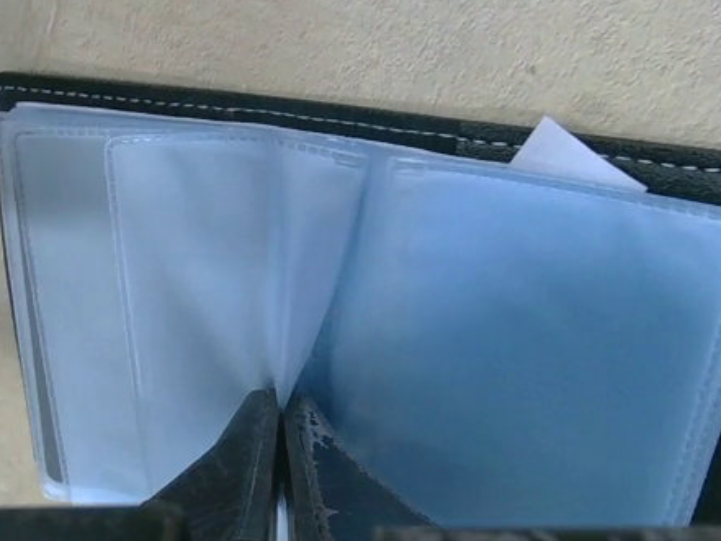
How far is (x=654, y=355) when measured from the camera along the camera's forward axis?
117mm

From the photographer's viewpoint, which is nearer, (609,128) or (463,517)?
(609,128)

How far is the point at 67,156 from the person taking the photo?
14.4 cm

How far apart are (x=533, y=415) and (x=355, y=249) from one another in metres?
0.043

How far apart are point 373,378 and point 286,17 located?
6.8cm

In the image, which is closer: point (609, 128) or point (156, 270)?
point (609, 128)

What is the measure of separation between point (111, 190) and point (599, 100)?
0.092m

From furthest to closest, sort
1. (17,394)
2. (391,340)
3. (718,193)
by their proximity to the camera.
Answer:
(17,394)
(391,340)
(718,193)

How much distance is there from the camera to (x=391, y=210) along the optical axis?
0.124m

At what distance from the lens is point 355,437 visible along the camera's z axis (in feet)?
0.455

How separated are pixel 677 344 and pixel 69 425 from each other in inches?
5.25

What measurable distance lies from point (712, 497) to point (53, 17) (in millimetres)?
152

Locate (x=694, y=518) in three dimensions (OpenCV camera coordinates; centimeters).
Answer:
(5.6, 4.2, 12.4)

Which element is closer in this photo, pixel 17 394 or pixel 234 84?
pixel 234 84

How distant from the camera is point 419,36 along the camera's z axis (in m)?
0.120

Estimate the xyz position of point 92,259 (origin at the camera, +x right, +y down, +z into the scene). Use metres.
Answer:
(-0.058, -0.002, 0.149)

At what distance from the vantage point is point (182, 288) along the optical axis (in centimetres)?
14.2

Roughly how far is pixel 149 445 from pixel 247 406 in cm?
4.5

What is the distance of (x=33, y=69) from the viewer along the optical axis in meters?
0.147

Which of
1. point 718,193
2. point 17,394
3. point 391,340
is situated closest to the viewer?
point 718,193

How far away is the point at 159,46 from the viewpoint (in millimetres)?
136

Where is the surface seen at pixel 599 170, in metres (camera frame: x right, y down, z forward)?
(0.037, -0.015, 0.115)

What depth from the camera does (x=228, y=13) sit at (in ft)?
0.424
